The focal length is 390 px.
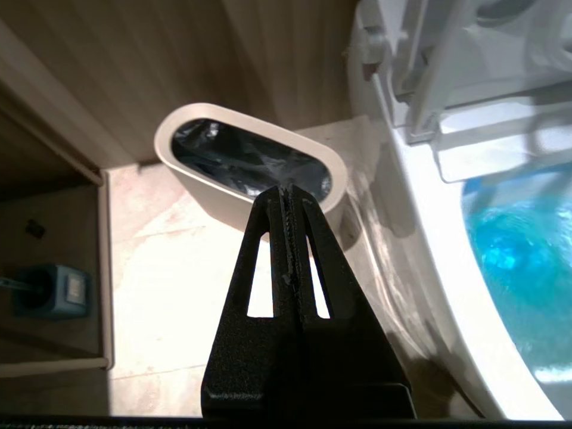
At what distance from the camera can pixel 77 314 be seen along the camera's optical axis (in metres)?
0.83

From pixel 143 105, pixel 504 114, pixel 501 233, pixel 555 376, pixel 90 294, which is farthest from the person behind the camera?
pixel 90 294

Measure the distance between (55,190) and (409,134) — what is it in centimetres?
90.7

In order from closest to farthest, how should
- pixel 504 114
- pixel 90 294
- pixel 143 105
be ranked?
pixel 504 114
pixel 143 105
pixel 90 294

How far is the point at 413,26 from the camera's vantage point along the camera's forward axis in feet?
1.21

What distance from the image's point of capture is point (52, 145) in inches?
29.53

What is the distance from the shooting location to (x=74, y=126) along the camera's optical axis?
770 mm

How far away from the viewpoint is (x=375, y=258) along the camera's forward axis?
2.810 feet

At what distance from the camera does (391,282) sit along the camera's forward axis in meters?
0.79

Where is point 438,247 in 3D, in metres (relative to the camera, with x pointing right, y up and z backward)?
(0.167, -0.037, -0.446)

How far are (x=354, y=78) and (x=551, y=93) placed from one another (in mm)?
261

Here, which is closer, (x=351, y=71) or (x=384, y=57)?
(x=384, y=57)

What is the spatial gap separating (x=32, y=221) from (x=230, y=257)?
539mm

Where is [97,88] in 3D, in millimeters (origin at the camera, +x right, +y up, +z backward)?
(-347, 232, -682)

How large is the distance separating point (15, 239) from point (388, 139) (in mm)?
954

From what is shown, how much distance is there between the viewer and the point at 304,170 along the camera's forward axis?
27.44 inches

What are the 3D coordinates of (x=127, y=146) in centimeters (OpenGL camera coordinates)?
(-37.8, 16.2, -88.9)

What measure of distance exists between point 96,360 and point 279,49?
0.71 meters

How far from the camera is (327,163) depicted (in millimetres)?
629

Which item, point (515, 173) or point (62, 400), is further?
point (62, 400)

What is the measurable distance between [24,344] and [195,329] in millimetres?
425

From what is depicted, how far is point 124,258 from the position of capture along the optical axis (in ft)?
2.96

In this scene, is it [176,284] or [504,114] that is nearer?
[504,114]
